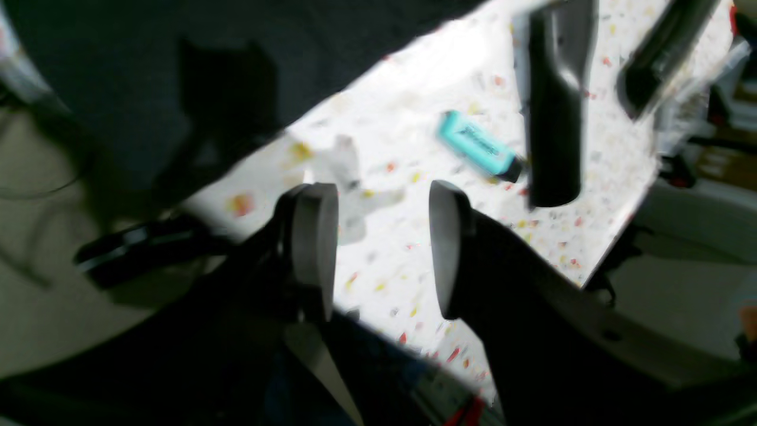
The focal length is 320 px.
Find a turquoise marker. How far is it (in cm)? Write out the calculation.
Pixel: (469, 139)
Opposite edges: (471, 160), (489, 134)
Span in pixels = √((489 − 471)² + (160 − 134)²) = 32 px
True span ≈ 2.5 cm
Depth = focal length × true span / span in pixels = 320 × 2.5 / 32 = 25.0 cm
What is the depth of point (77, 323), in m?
0.773
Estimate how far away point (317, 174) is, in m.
0.200
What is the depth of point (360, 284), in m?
0.252
